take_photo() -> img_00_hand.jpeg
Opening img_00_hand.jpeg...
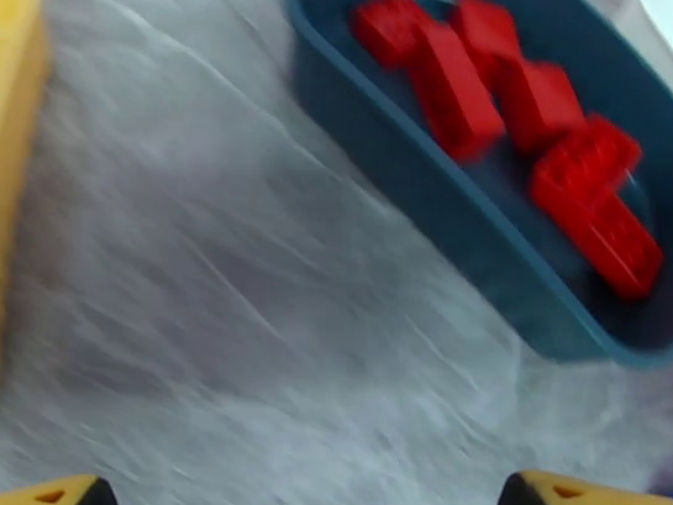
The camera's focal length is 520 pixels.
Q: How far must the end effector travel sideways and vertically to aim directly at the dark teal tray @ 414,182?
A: right by 4.0 cm, then up by 1.3 cm
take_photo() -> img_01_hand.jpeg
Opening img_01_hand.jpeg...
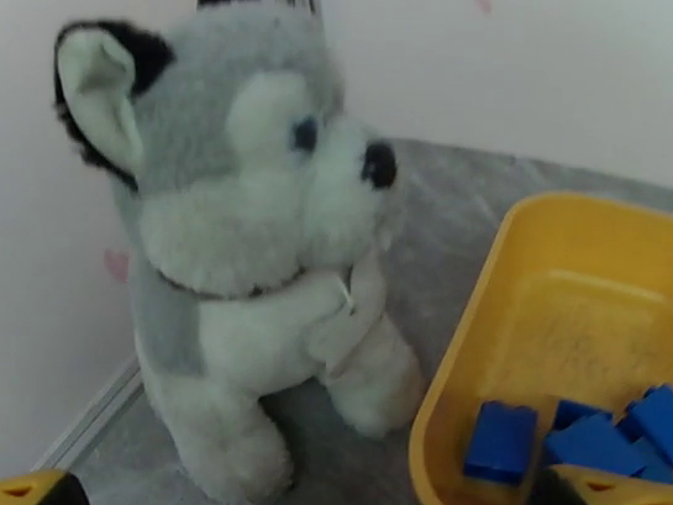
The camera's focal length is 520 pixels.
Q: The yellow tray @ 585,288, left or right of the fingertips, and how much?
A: right by 18.9 cm
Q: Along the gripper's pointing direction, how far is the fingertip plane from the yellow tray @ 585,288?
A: 21.4 cm
